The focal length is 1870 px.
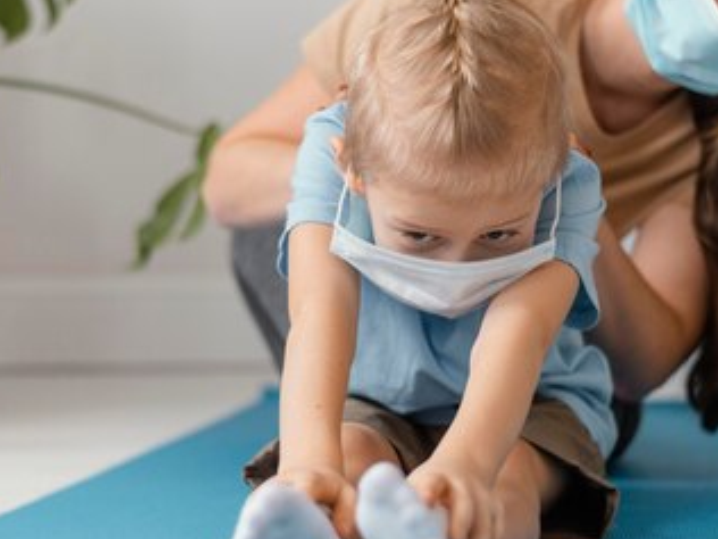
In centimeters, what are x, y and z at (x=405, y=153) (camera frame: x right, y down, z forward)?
(3, -8, 125)

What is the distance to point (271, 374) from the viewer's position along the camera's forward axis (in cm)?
307

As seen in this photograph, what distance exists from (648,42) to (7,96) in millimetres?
1615

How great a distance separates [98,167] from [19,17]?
48 cm

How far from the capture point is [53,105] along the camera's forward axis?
10.1 ft

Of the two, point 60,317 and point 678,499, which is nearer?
point 678,499

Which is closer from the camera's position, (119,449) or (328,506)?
(328,506)

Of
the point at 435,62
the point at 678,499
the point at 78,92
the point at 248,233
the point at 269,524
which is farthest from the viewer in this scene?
the point at 78,92

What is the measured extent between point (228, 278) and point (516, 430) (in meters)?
1.89

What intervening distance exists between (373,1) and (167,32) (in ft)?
4.27

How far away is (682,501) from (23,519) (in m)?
0.59

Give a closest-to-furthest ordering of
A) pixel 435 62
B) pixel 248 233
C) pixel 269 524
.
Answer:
pixel 269 524 < pixel 435 62 < pixel 248 233

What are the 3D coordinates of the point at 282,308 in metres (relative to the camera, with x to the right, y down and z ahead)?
(-0.08, 0.04, 1.96)

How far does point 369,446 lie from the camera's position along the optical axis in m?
1.39

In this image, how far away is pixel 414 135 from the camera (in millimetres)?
1243

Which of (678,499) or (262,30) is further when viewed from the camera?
(262,30)

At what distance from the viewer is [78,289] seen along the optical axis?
3124 millimetres

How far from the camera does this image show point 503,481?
1.34 m

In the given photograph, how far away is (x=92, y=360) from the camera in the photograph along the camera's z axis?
3.14 metres

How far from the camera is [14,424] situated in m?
2.37

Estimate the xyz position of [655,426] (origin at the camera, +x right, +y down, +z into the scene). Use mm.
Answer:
(365, 193, 2302)

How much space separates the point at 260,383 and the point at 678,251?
1.19 meters

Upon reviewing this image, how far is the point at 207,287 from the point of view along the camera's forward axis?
3.12 meters
